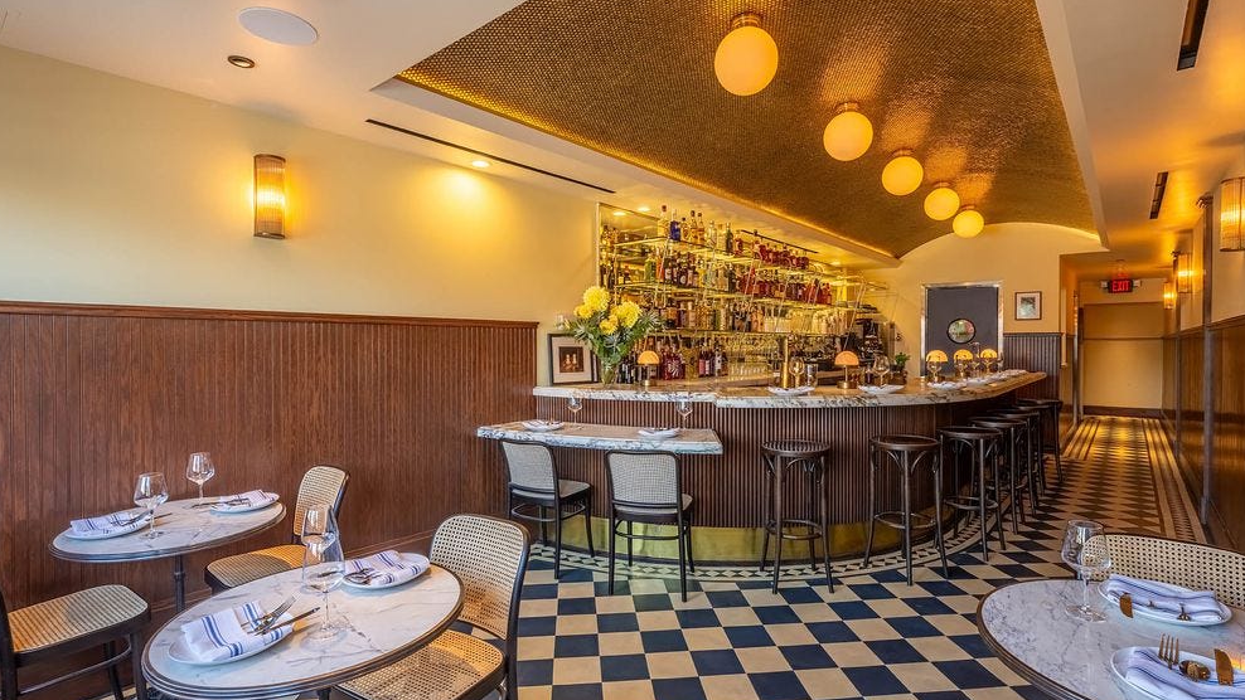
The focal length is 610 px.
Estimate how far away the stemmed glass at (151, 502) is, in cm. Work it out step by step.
Endpoints: (160, 472), (148, 536)
Real size: about 27.9 cm
Size in the image = sqrt((160 - 148)^2 + (536 - 472)^2) = 65 px
Depth = focal length * real size / size in the image = 610 * 27.9 / 65 = 261.8 cm
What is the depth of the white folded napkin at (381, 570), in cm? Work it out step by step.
Endpoints: (343, 581), (429, 559)
Real size: about 29.8 cm
Size in the image = sqrt((429 - 343)^2 + (581 - 559)^2) = 89 px
Depth = focal length * real size / size in the image = 610 * 29.8 / 89 = 204.2 cm
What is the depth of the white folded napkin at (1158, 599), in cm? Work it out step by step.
Endpoints: (1101, 589), (1229, 614)
Real size: about 36.3 cm
Size in the image = sqrt((1229 - 1101)^2 + (614 - 589)^2) = 130 px
Depth = focal length * real size / size in the image = 610 * 36.3 / 130 = 170.3 cm
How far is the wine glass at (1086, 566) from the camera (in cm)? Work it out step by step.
Endpoints: (1080, 520), (1095, 621)
Real size: about 28.0 cm
Size in the image = sqrt((1095 - 1080)^2 + (621 - 520)^2) = 102 px
Depth = focal length * real size / size in the image = 610 * 28.0 / 102 = 167.5 cm
